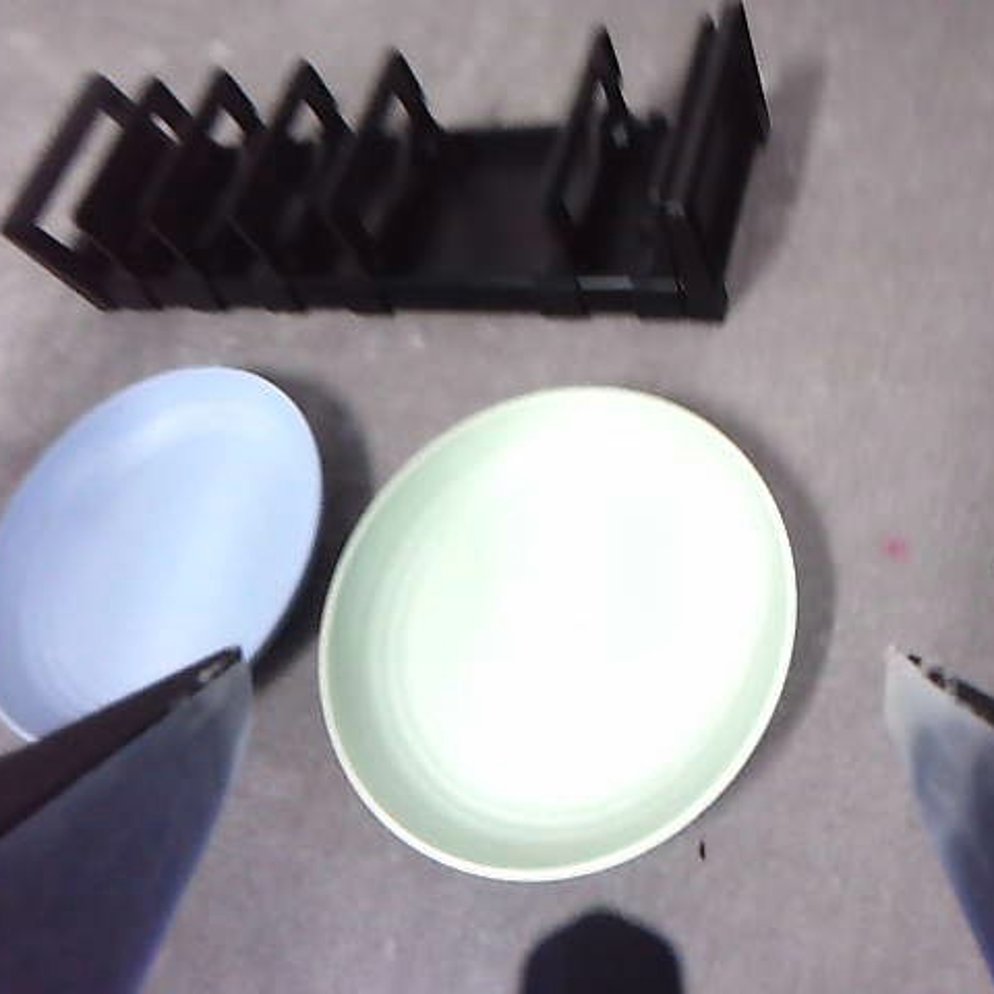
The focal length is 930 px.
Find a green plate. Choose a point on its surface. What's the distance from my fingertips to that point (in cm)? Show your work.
Where the fingertips would meet: at (589, 674), depth ~ 13.4 cm
Green plate: at (558, 624), depth ~ 38.8 cm
Forward = object depth - fingertip depth = 38.8 - 13.4 = 25.4 cm
Right of the fingertips ~ -1.3 cm
Down from the fingertips ~ 2.9 cm
Total distance = sqrt(forward**2 + right**2 + down**2) = sqrt(25.4**2 + (-1.3)**2 + 2.9**2) = 25.6 cm
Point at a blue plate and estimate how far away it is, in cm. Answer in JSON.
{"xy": [145, 535], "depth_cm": 48.6}
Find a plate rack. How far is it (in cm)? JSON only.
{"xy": [390, 187], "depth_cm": 51.0}
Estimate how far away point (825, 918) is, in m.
0.313
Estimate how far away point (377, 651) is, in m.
0.413
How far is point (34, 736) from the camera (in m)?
0.424
